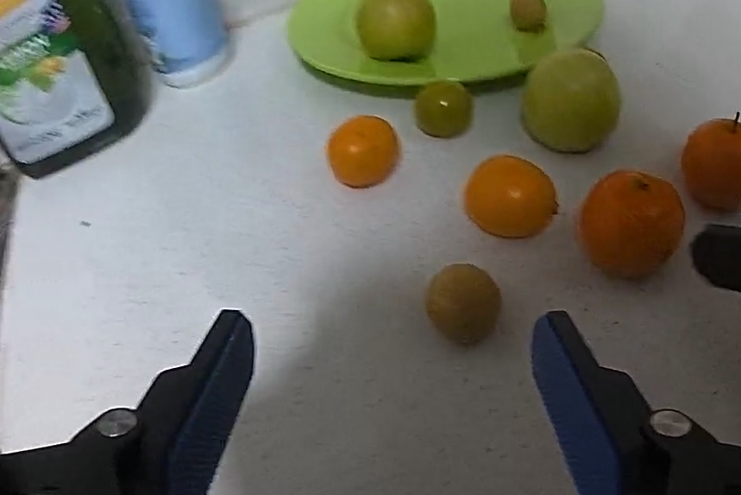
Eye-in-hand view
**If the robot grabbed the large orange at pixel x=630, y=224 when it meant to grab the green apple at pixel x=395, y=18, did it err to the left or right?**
right

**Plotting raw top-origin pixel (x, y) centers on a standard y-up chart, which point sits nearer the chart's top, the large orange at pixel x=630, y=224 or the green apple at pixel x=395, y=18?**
the large orange

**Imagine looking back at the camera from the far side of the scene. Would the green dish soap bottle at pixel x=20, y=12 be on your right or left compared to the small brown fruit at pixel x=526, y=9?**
right

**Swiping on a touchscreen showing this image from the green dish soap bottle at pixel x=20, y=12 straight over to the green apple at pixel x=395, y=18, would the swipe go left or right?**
right

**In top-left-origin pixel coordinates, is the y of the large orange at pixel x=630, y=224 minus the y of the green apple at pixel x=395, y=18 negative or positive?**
positive

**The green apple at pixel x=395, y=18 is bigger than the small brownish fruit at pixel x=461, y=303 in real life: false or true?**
true

